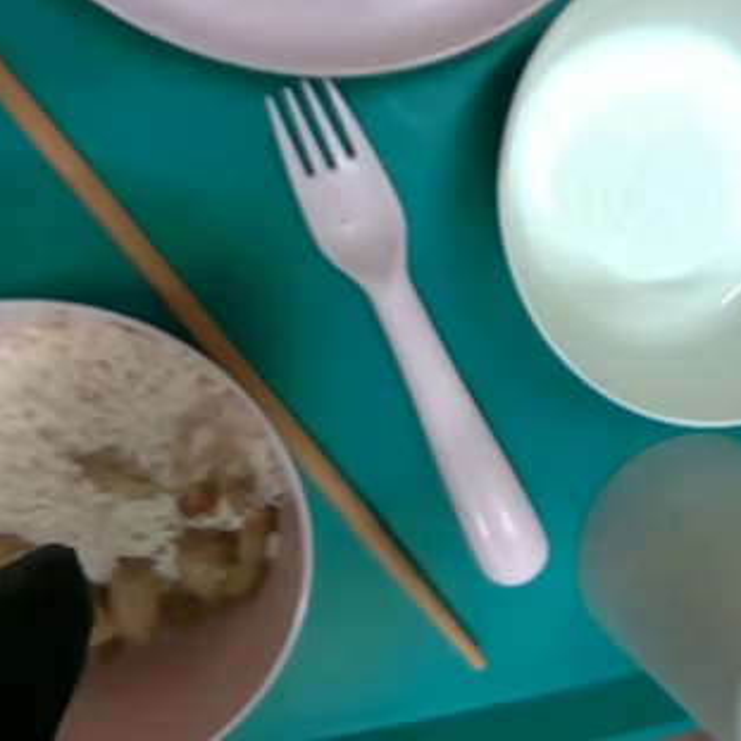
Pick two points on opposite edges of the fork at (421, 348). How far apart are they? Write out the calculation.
True size ≈ 16.0 cm
Edge pixels: (295, 94), (535, 576)
Size in the image = sqrt((535 - 295)^2 + (576 - 94)^2) = 538 px
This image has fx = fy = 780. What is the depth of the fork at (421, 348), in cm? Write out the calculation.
Depth = focal length * true size / size in the image = 780 * 16.0 / 538 = 23.2 cm
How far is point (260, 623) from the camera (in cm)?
19.8
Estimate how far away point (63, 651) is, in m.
0.089
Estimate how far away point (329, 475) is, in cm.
22.9
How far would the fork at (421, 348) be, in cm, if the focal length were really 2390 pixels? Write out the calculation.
Depth = focal length * true size / size in the image = 2390 * 16.0 / 538 = 71.1 cm
